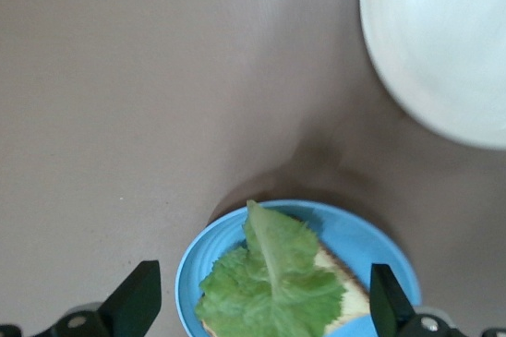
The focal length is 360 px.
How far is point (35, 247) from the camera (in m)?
0.329
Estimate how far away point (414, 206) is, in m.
0.280
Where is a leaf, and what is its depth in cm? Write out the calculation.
Location: (268, 303)
Edge pixels: (219, 258), (329, 322)
Apparent size = √((329 - 219)² + (322 - 258)²) = 127 px
Physical size ≈ 10.4 cm
Depth = focal length · physical size / apparent size = 360 · 10.4 / 127 = 29.5 cm
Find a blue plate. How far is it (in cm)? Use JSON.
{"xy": [355, 240], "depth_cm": 28.3}
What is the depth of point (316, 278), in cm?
27.3
